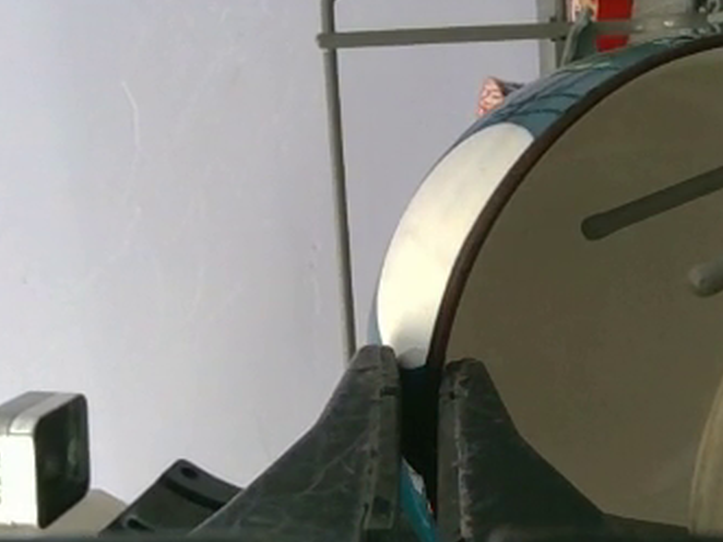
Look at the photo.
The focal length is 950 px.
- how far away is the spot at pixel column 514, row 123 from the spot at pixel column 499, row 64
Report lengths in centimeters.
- Approx. 62.0 centimeters
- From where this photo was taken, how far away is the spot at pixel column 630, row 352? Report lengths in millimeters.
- Approx. 171 millimeters
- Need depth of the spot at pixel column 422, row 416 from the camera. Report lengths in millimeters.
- Approx. 112 millimeters
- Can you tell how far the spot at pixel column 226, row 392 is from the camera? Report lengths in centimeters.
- Approx. 76.9 centimeters
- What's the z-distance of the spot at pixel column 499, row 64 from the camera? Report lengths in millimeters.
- Approx. 740 millimeters
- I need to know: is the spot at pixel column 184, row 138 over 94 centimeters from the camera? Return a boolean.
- False
